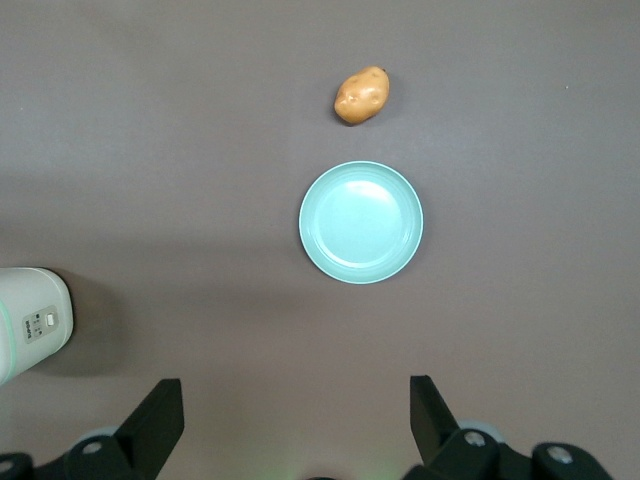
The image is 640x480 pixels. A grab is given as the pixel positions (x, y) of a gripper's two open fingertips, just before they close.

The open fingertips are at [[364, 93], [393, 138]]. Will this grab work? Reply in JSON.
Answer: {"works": false, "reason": "finger_hits_object"}

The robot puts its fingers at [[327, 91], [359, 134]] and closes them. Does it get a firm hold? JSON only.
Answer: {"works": false, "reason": "slips"}

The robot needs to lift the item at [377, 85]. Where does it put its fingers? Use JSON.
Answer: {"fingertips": [[349, 73], [376, 122]]}

